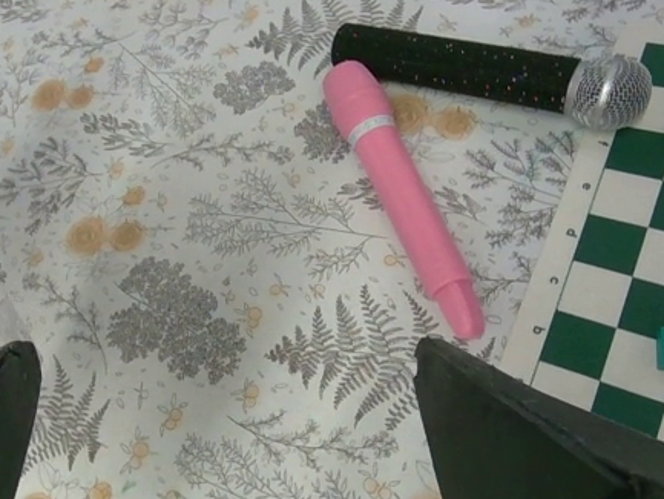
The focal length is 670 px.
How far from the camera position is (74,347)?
52.0 centimetres

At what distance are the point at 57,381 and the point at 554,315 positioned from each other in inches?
14.78

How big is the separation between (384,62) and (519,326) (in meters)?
0.23

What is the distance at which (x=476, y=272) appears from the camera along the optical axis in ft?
1.60

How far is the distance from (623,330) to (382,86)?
10.31 inches

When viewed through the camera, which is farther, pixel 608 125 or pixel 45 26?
pixel 45 26

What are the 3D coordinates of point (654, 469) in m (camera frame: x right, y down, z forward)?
(0.036, 0.025, 0.081)

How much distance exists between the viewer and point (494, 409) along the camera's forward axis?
110mm

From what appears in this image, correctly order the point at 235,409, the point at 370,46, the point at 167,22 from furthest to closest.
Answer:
the point at 167,22 > the point at 370,46 > the point at 235,409

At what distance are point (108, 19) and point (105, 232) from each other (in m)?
0.26

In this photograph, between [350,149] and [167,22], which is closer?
[350,149]

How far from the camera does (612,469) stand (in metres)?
0.08

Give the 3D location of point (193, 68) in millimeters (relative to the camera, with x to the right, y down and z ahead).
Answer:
(-132, -171, 620)

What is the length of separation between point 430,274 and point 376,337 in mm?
59

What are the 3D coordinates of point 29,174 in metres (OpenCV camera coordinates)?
(-0.292, -0.073, 0.608)

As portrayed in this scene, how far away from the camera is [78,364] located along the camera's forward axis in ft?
1.68

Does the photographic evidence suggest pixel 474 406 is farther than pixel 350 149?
No

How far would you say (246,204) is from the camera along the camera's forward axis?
546 mm

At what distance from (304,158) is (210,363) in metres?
0.18

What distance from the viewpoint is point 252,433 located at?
46.5cm

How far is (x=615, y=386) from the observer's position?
438 mm

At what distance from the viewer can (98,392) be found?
1.636 ft

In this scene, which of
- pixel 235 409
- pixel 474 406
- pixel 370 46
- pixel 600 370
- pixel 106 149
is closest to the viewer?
pixel 474 406
